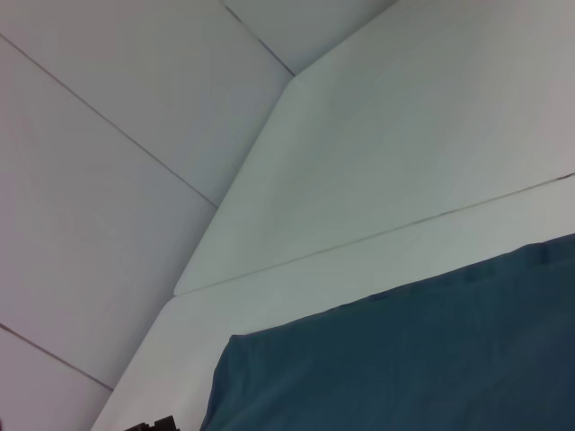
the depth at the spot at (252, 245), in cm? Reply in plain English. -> The spot at (252, 245) is at a depth of 79.9 cm.
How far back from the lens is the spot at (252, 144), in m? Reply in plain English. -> The spot at (252, 144) is at a depth of 1.138 m.
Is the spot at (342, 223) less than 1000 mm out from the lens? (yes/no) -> yes
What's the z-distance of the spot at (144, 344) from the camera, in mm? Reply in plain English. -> The z-distance from the camera to the spot at (144, 344) is 889 mm.
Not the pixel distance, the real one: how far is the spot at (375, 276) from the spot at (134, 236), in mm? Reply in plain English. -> As the crow flies, the spot at (375, 276) to the spot at (134, 236) is 562 mm.
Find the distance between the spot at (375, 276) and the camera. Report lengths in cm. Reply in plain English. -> The spot at (375, 276) has a depth from the camera of 51.3 cm.
